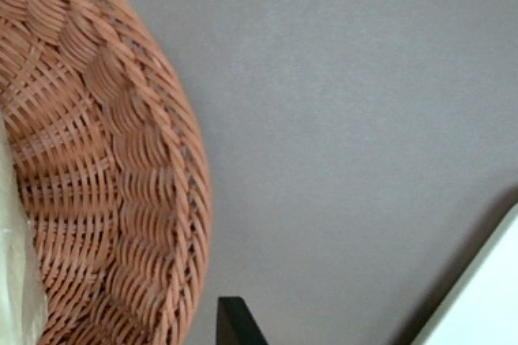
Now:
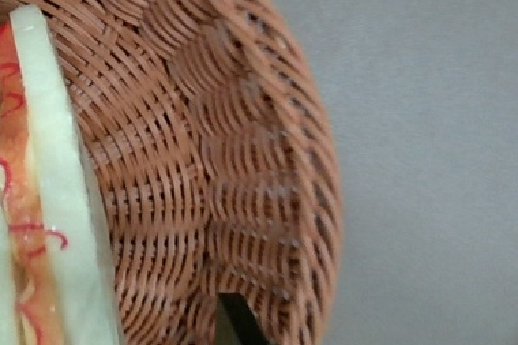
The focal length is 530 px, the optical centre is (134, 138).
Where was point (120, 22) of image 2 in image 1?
[43, 42]
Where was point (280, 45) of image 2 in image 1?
[156, 64]
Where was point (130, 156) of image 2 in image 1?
[51, 150]
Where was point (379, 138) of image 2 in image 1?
[266, 136]
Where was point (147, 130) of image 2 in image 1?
[66, 129]
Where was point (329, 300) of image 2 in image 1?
[204, 265]
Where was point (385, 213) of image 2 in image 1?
[273, 198]
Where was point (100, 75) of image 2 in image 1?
[26, 85]
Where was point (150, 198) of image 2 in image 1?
[69, 184]
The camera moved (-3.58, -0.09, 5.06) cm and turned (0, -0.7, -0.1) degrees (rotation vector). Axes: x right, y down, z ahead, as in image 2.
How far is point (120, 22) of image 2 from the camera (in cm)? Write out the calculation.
Same point in image 1: (43, 42)
Lens distortion: small
Corrected for the turn = (43, 42) rotated by (0, 0.7, 0.1) degrees = (50, 42)
Disparity in x = 50 - 120 = -70 px
Pixels from centre = 50 - 134 = -84 px
Depth = (focal length * move right - pixels from centre * move ahead) / disparity = (530 * (-3.58) - (-84) * 5.06) / (-70) = (-1897.4 - (-425.04)) / (-70) = -1472.36 / (-70) = 21.0 cm
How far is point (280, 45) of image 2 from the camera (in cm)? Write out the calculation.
Same point in image 1: (156, 64)
Lens distortion: small
Corrected for the turn = (156, 64) rotated by (0, 0.7, 0.1) degrees = (163, 64)
Disparity in x = 163 - 280 = -117 px
Pixels from centre = 163 - 134 = 29 px
Depth = (focal length * move right - pixels from centre * move ahead) / disparity = (530 * (-3.58) - 29 * 5.06) / (-117) = (-1897.4 - 146.74) / (-117) = -2044.14 / (-117) = 17.5 cm
